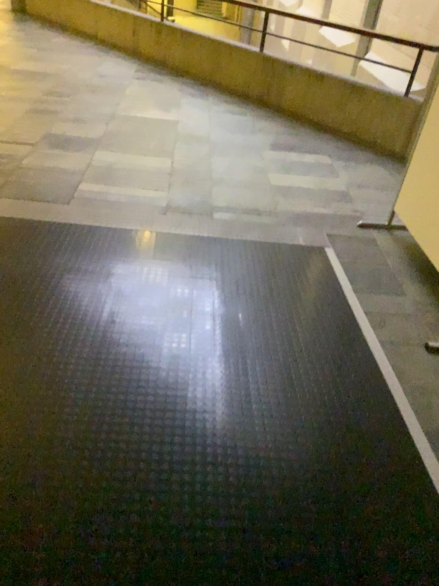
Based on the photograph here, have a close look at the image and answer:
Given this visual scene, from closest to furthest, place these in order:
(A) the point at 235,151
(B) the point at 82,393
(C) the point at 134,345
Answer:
(B) the point at 82,393, (C) the point at 134,345, (A) the point at 235,151

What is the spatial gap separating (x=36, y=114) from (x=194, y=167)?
66.2 inches

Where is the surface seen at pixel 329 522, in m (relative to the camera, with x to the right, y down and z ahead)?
(0.32, 0.68, 1.41)

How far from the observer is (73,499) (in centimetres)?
138

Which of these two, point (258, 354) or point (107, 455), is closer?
point (107, 455)

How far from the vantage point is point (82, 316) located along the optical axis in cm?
212

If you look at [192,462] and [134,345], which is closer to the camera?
[192,462]

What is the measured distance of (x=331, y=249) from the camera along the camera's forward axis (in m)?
2.98

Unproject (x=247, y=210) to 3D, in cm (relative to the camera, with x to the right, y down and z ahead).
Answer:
(19, -52, 332)

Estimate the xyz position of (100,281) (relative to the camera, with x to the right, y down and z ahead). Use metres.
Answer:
(-0.57, -0.02, 2.37)

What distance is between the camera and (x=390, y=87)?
462 cm

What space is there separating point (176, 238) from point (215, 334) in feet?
3.05

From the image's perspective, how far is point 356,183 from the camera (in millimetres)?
4000

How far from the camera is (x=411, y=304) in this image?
263 centimetres

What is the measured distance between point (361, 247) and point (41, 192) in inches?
82.0

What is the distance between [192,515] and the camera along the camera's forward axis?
1.38 m

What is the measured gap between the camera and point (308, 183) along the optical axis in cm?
386

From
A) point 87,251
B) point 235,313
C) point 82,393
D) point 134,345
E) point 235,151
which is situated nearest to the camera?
point 82,393

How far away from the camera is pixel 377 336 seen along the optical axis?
91.7 inches

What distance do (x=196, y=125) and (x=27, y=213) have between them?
7.52ft

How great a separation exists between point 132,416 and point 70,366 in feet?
1.14

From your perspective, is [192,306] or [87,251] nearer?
[192,306]

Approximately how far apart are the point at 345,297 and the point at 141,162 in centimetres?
206
